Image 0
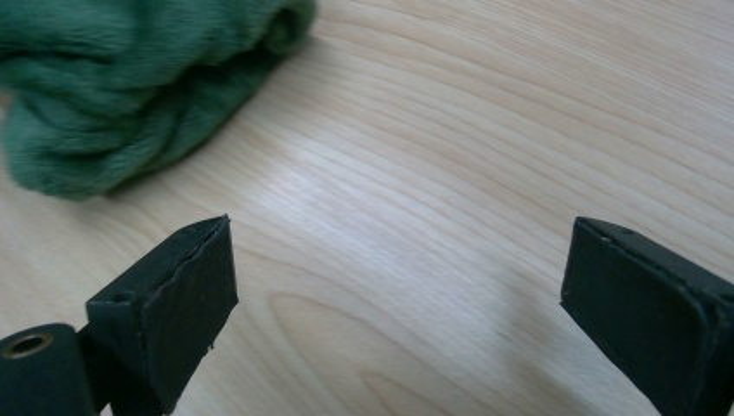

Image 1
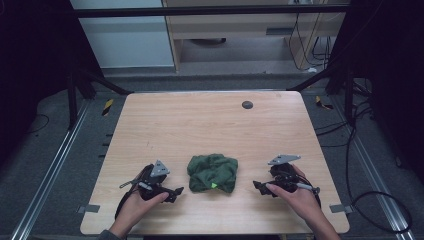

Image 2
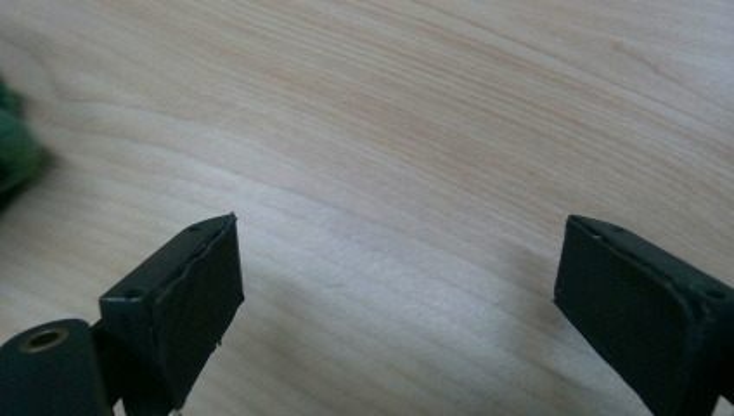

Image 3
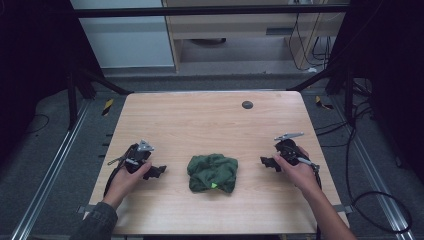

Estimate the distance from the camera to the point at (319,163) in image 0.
14.3 centimeters
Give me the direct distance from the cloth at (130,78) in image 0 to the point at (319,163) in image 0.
6.6 centimeters
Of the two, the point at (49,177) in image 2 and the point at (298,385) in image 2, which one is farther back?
The point at (49,177) in image 2
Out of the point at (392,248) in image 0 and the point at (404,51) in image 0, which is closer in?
The point at (392,248) in image 0
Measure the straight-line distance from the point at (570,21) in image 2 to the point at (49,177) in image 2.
20.6 centimeters
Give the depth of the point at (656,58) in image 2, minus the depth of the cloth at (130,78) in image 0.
2.0 centimeters
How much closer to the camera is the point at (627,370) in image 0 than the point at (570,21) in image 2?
7.4 centimeters
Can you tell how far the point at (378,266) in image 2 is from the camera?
11.7 centimeters
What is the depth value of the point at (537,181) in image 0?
13.2 centimeters
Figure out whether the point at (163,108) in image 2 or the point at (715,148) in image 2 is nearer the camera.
The point at (715,148) in image 2
